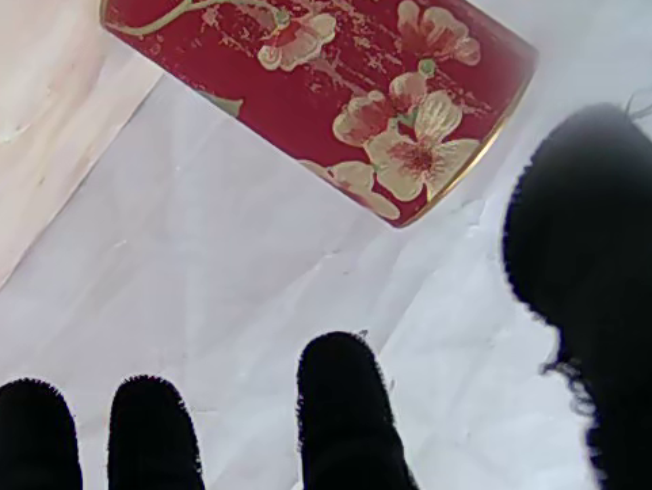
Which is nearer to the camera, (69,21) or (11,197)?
(69,21)

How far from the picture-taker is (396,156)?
33.0 cm

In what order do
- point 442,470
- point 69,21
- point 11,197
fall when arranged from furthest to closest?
point 442,470 > point 11,197 > point 69,21

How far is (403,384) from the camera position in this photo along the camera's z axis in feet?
1.739

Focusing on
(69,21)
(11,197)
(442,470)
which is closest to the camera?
(69,21)

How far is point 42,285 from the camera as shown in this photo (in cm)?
46.6

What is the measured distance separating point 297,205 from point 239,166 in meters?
0.050

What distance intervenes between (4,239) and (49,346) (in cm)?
8.2

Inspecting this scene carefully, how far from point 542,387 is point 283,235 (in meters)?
0.201

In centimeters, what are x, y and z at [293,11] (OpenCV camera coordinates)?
(-1.5, -9.6, 31.6)

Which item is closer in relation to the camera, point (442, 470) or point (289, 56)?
point (289, 56)

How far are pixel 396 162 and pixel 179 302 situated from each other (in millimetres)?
221

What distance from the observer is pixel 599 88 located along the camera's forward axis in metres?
0.675

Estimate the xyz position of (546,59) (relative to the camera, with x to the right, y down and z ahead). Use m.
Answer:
(0.172, -0.150, 0.669)

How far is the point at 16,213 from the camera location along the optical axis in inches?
16.09

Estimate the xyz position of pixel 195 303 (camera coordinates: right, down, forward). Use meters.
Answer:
(-0.089, 0.040, 0.500)

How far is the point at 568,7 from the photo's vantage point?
69.0cm

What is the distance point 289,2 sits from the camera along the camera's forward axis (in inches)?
12.40

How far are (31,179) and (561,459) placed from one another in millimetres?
387

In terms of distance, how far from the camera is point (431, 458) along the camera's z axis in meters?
0.518

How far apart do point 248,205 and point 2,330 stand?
0.191m

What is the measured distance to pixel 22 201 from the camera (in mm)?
407
